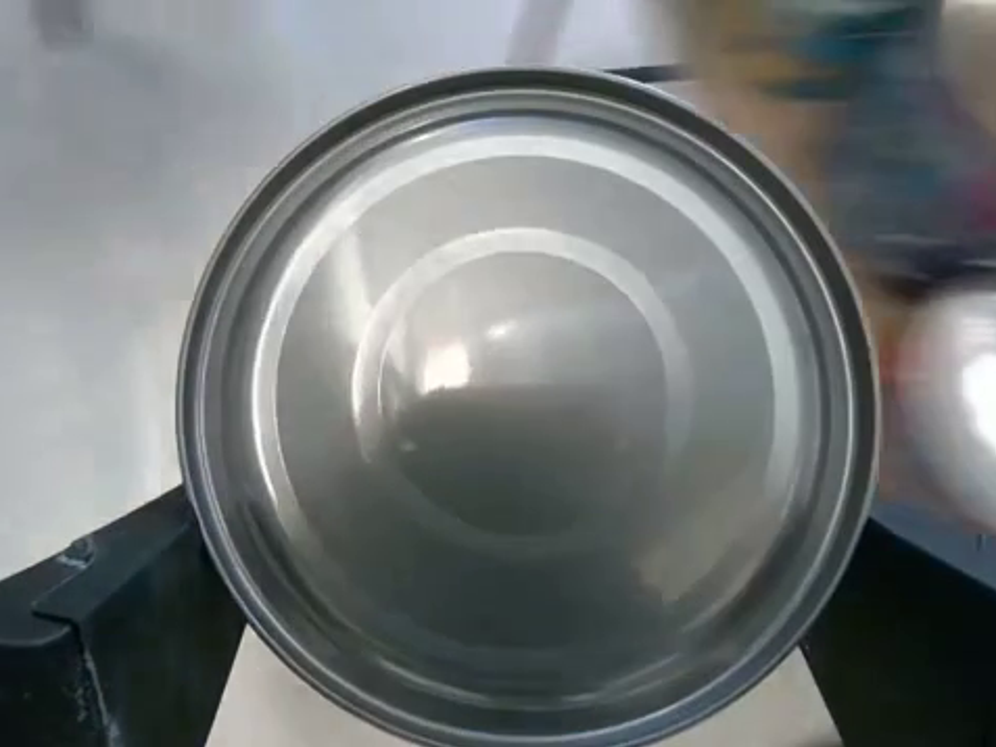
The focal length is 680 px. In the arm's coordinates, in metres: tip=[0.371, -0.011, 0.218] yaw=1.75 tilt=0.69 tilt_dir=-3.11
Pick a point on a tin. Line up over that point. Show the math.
Tin: at (525, 397)
Going straight down, the gripper lands at: (526, 492)
Gap right in the picture: about -0.006 m
Gap up in the picture: about 0.006 m
Picture right, in the arm's axes = (cos(yaw), sin(yaw)) = (cos(1.75), sin(1.75)) = (-0.178, 0.984)
Picture up, in the arm's axes = (-sin(yaw), cos(yaw)) = (-0.984, -0.178)
Move = gap right * picture right + gap up * picture up = -0.006 * (-0.178, 0.984) + 0.006 * (-0.984, -0.178) = (-0.005, -0.007) m
New position = tip + move = (0.371, -0.011) + (-0.005, -0.007) = (0.366, -0.018) m
Distance to move = sqrt((-0.005)^2 + (-0.007)^2) = 0.009 m
Lined up already (within 0.02 m)? 0.009 < 0.02, so yes
